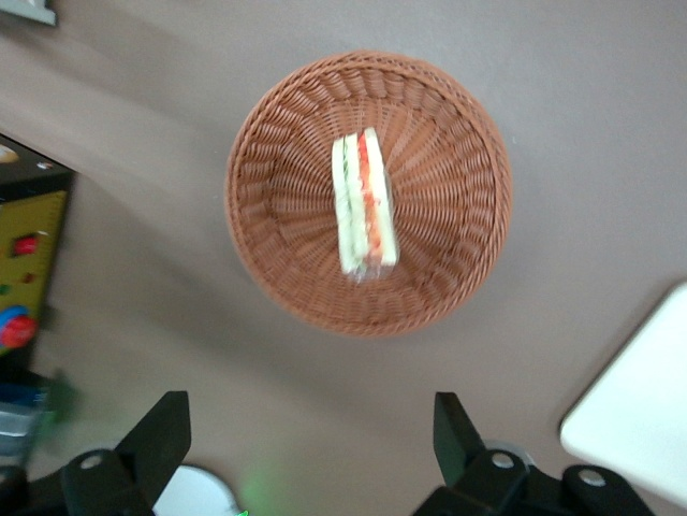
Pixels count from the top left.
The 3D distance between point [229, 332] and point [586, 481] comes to 51 centimetres.
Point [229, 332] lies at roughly 56 centimetres from the camera.
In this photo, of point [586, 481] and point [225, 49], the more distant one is point [225, 49].
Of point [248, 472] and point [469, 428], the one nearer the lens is point [469, 428].
